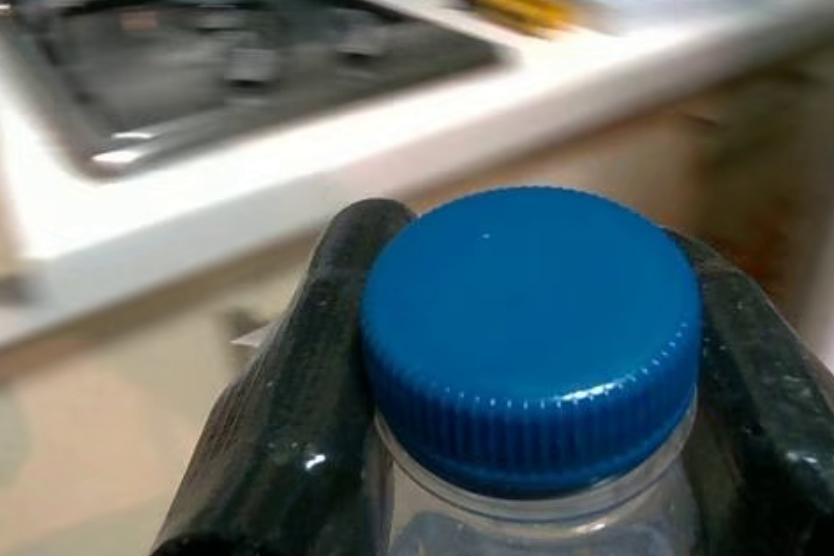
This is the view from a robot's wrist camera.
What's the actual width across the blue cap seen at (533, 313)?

approximately 29 millimeters

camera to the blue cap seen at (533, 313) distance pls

approximately 63 millimeters

